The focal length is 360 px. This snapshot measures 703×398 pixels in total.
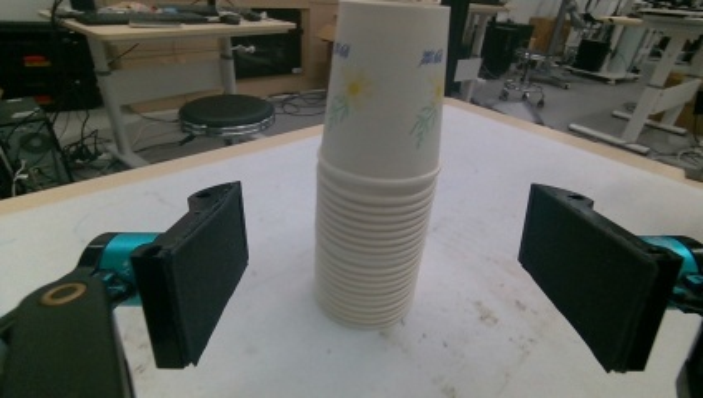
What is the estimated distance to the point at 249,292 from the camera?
0.255m

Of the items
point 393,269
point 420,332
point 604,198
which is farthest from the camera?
point 604,198

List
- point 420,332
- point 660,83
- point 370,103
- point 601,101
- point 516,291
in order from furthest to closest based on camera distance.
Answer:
point 601,101 → point 660,83 → point 516,291 → point 420,332 → point 370,103

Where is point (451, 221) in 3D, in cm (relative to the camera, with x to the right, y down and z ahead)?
(9.9, 2.4, 35.1)

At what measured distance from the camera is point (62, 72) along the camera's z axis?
195.6 centimetres

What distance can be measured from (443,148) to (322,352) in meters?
0.365

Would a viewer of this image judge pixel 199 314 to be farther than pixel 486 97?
No

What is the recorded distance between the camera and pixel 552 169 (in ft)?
1.549

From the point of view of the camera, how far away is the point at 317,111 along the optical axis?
2459 mm

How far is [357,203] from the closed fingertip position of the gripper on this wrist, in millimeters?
77

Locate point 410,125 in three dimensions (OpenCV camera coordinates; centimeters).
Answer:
(2.9, -3.4, 17.2)

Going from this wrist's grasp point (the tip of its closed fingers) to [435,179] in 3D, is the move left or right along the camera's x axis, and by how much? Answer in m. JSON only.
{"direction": "right", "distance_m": 0.037}

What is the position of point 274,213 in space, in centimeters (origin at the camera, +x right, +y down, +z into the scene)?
(-7.2, 1.5, 34.3)

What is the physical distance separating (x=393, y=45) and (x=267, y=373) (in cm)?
18.5

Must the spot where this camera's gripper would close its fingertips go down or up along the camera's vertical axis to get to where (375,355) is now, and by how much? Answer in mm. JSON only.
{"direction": "down", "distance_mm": 90}

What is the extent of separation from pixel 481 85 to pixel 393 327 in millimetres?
3564

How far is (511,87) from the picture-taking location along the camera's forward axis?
3.203 metres

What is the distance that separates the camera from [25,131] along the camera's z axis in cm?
126.0

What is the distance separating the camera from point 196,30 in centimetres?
123.9

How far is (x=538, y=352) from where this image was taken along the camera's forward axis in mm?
229

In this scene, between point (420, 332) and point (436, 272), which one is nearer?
point (420, 332)

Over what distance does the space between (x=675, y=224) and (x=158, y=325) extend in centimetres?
49.2

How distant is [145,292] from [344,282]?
0.161 m

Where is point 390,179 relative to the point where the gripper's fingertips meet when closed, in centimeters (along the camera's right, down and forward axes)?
(1.0, -1.5, 7.0)

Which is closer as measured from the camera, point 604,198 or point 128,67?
point 604,198

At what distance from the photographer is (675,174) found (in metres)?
0.528

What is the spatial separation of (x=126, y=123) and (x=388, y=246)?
2334 mm
